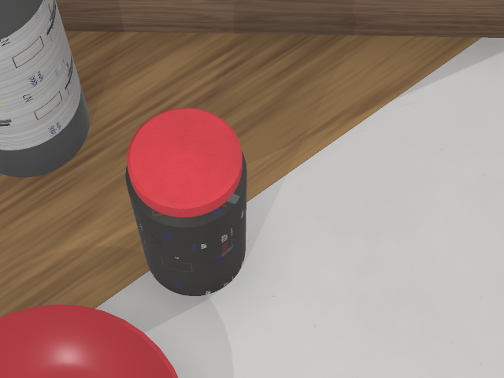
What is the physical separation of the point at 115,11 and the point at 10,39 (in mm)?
178

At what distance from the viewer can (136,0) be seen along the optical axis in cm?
63.2

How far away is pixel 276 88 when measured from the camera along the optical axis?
644 millimetres

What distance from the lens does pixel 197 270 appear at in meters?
0.521

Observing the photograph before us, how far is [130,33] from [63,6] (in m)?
0.056

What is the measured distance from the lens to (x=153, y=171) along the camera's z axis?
0.455m

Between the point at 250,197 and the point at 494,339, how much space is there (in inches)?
7.56

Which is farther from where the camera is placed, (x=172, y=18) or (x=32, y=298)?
(x=172, y=18)

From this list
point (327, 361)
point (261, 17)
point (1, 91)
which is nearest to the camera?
point (1, 91)

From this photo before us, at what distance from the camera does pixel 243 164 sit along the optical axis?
0.479m

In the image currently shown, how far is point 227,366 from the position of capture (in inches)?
21.61

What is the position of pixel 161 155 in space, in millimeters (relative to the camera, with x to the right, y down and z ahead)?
(-49, -18, 460)

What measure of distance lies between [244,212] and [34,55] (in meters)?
0.155

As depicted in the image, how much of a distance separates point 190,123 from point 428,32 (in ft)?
0.899

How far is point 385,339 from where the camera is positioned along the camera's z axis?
559mm

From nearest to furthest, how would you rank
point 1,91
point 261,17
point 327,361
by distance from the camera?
point 1,91
point 327,361
point 261,17

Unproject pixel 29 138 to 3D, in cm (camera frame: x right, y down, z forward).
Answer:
(-14.8, -3.3, 56.4)

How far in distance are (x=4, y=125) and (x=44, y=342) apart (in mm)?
141

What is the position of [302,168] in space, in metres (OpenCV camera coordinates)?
(0.037, -0.015, 0.615)

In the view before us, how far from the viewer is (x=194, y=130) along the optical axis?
0.467 meters

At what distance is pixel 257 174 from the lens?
61.1cm

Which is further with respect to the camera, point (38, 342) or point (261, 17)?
point (261, 17)

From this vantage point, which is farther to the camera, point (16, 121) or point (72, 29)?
point (72, 29)
